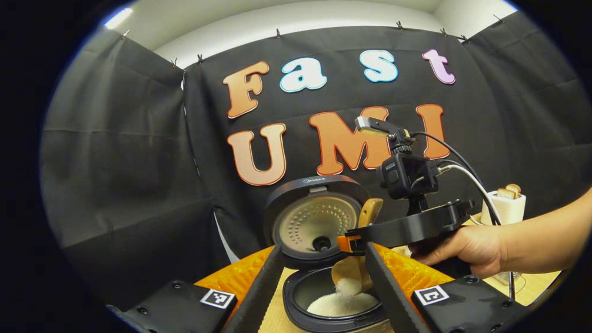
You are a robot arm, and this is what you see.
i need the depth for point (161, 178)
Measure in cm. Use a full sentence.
The range from the camera to point (161, 178) is 71.4 centimetres.
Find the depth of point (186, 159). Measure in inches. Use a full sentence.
Point (186, 159) is at a depth of 35.8 inches.
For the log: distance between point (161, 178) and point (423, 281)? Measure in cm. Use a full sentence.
Measured point to point, point (161, 178) and point (423, 281) are 95.5 centimetres apart.
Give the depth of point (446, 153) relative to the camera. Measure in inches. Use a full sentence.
Looking through the camera, point (446, 153) is about 26.0 inches away.
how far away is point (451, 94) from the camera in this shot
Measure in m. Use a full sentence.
The depth of point (451, 94) is 0.625 metres.
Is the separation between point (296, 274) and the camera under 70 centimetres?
yep
